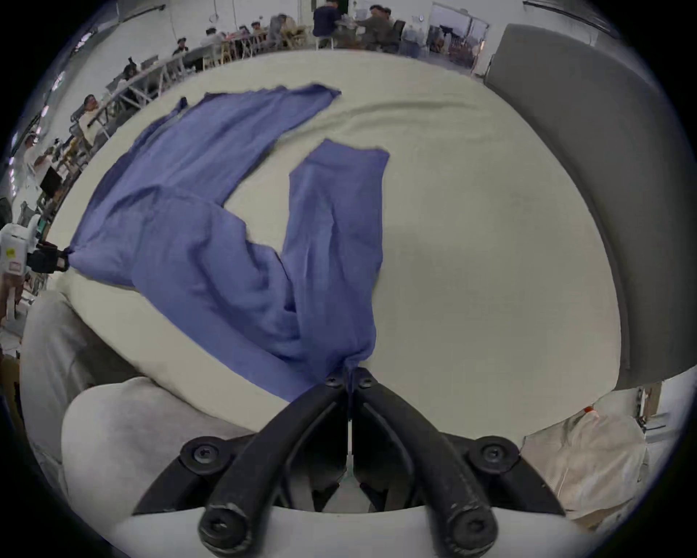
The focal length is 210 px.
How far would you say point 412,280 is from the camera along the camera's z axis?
1.522ft

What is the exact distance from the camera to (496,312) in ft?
1.460

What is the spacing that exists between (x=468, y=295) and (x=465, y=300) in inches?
0.61

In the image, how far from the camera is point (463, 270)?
0.458 m

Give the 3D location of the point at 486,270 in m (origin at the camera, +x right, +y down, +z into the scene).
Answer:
(0.355, -0.023, 0.454)

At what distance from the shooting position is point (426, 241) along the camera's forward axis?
46.7 centimetres

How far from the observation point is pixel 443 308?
45.5 centimetres

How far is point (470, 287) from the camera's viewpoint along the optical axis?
454 mm

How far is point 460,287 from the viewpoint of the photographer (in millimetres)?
456

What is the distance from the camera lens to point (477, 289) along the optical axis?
453 mm

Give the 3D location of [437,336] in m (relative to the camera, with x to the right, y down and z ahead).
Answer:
(0.212, 0.136, 0.451)

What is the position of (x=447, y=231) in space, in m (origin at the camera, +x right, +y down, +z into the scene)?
(0.246, -0.118, 0.465)

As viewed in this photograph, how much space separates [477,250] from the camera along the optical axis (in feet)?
1.502
